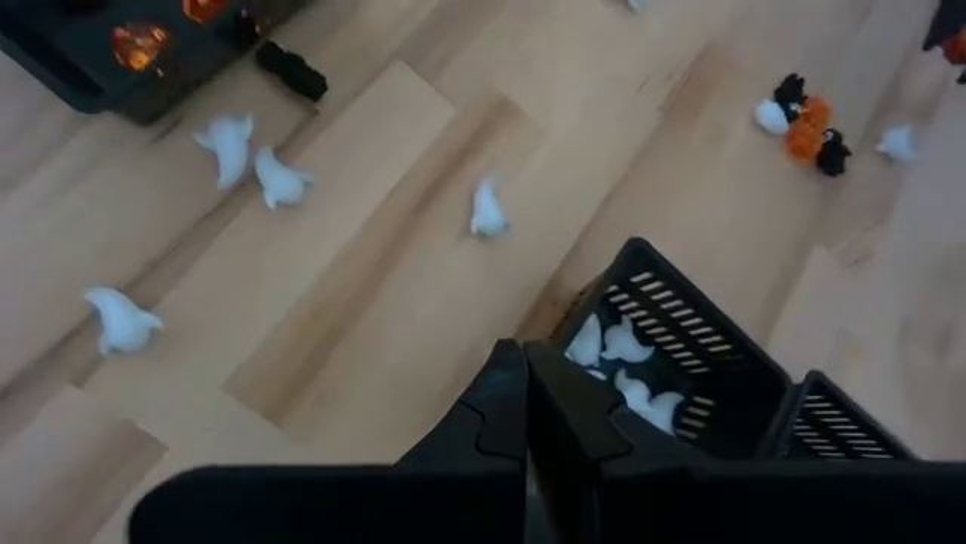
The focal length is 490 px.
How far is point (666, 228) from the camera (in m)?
0.288
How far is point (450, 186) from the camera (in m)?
0.251
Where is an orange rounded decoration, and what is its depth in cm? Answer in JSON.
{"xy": [139, 38], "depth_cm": 20.6}
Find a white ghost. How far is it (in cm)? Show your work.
Position in the image: (129, 324)
Opposite edges: (118, 292), (135, 351)
Apparent size = sqrt((135 - 118)^2 + (351 - 292)^2) = 61 px
Real size ≈ 2.5 cm
Distance from the camera = focal length * real size / apparent size = 490 * 2.5 / 61 = 20.1 cm
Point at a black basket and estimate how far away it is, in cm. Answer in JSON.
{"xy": [710, 364], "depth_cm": 25.1}
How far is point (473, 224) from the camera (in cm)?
24.6
